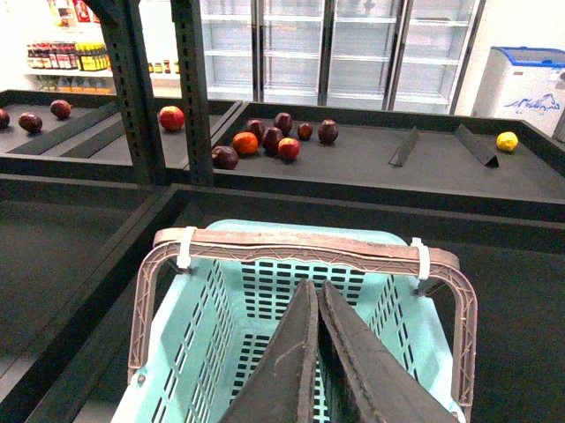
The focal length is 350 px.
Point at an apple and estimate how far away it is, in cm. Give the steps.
Pixel: (289, 145)
Edges: (289, 137), (289, 159)
Apparent size = 159 - 137 = 22 px
Real size ≈ 7.6 cm
Depth = focal length * real size / apparent size = 350 * 7.6 / 22 = 120.9 cm
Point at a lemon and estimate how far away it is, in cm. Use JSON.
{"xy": [507, 141], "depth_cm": 130.8}
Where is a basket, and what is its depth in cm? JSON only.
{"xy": [221, 312], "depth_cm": 51.1}
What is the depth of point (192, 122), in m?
0.80
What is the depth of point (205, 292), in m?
0.45
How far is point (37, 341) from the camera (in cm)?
48.3
